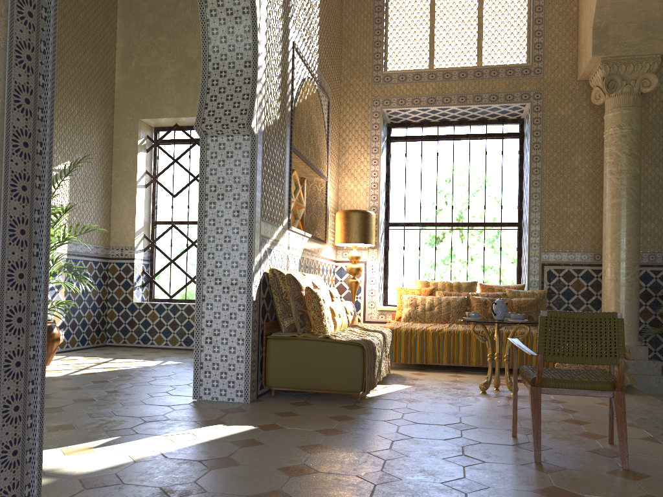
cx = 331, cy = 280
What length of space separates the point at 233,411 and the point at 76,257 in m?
6.93

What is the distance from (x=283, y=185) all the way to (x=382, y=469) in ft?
15.0

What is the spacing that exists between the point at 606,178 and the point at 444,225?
3.28 meters

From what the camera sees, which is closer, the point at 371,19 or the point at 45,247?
the point at 45,247

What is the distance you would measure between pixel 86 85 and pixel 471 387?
956cm

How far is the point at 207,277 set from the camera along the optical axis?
672cm

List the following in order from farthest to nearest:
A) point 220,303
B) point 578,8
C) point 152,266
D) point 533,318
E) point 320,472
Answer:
1. point 152,266
2. point 578,8
3. point 533,318
4. point 220,303
5. point 320,472

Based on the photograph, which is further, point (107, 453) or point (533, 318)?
point (533, 318)

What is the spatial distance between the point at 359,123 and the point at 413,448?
8.05 meters

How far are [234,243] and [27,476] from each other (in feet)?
12.6

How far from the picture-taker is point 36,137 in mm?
3174

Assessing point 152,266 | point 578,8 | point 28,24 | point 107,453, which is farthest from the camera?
point 152,266

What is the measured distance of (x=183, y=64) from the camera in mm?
12307

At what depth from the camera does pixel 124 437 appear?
16.3ft

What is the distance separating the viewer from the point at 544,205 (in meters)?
10.7

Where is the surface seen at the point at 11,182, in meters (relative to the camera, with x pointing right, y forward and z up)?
(-1.67, 3.00, 0.51)

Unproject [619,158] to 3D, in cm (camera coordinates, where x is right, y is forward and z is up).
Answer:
(485, 965, 206)

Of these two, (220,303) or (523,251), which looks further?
(523,251)

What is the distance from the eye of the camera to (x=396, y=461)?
446 cm

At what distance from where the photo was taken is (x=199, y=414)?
19.6 ft

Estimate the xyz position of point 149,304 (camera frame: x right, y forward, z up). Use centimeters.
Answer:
(-390, 1232, -52)

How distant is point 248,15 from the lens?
259 inches

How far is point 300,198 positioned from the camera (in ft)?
32.2
